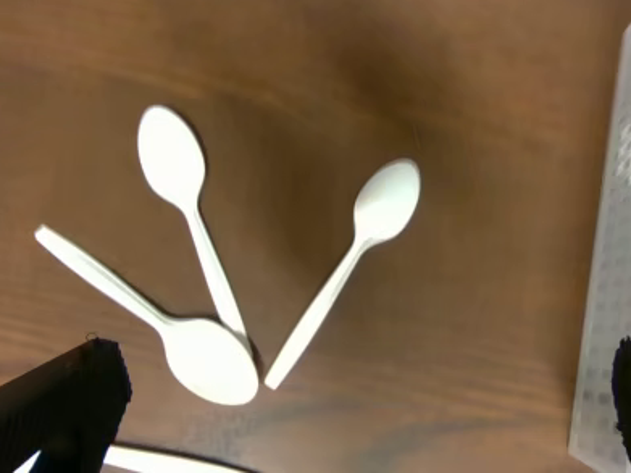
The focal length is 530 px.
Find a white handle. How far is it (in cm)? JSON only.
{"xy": [312, 320], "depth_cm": 32.7}
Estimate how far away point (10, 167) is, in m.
0.333
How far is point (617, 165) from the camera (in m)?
0.363
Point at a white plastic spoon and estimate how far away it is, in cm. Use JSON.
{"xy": [386, 199], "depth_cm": 35.1}
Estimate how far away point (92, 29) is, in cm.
36.5
